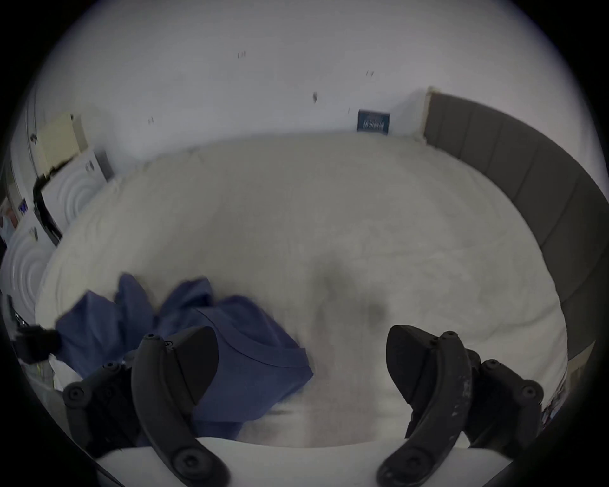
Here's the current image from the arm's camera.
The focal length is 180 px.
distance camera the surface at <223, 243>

26.7 cm or so.

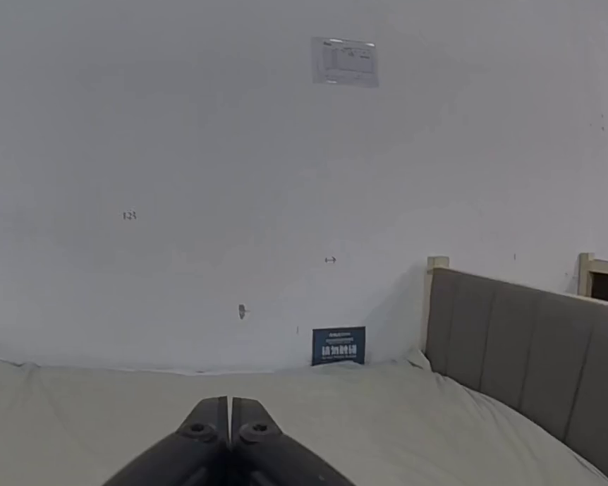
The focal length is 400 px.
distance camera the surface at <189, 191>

114.1 cm or so.

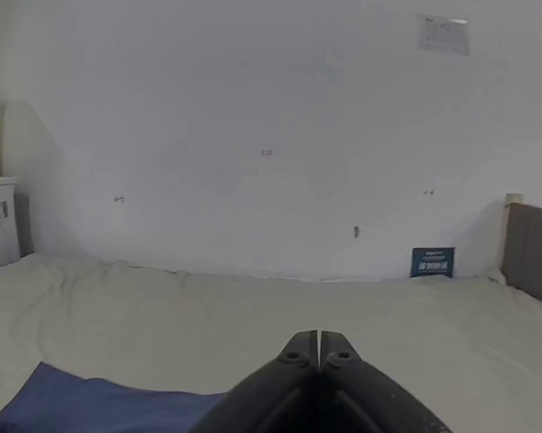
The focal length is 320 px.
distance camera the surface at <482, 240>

109.7 cm or so.

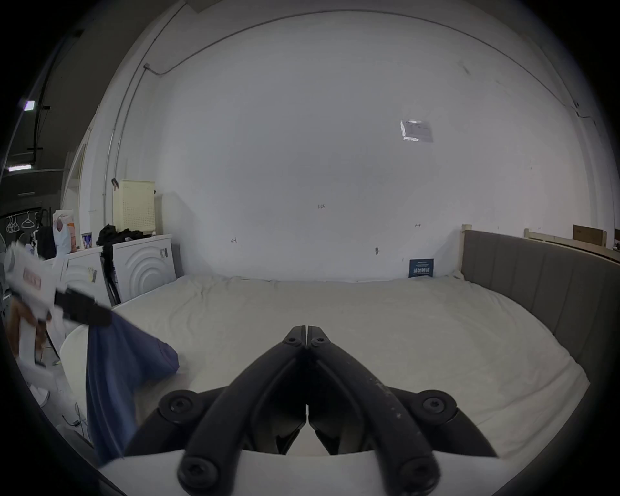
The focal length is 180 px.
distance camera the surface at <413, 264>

106.4 cm or so.

